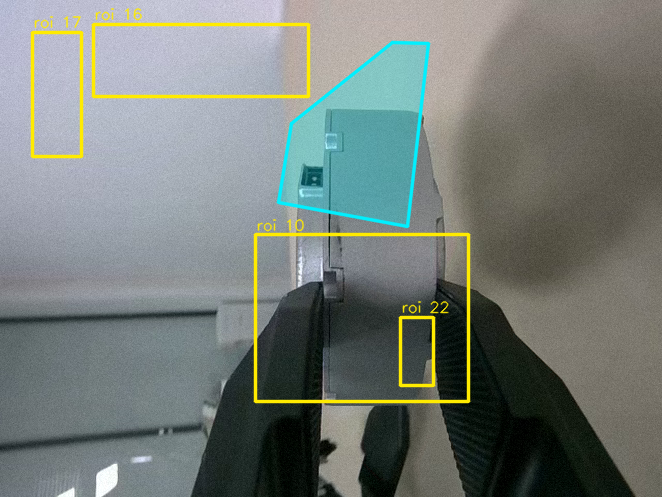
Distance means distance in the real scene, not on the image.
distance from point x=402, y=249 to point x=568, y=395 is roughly 0.04 meters
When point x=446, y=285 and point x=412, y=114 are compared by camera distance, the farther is point x=412, y=114.
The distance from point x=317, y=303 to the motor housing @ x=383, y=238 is 0.02 meters.
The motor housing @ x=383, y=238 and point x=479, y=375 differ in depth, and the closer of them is point x=479, y=375.
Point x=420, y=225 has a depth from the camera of 0.09 meters.
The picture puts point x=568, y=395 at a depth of 0.06 meters.
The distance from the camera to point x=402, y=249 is 0.09 meters.
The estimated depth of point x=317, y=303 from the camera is 0.08 meters.
